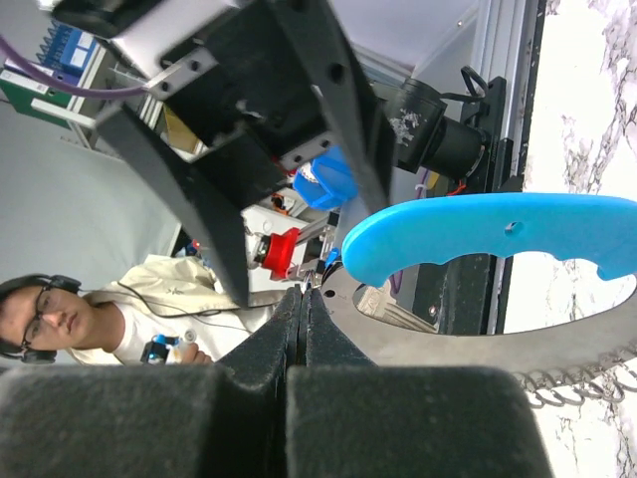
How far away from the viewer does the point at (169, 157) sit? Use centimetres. around 20.9 centimetres
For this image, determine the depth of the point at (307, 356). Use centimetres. around 8.2 centimetres
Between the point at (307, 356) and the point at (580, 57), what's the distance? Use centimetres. around 41.9 centimetres
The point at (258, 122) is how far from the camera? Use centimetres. around 22.7 centimetres
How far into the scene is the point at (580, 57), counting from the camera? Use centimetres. around 36.0 centimetres
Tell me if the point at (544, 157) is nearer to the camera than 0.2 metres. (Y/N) N
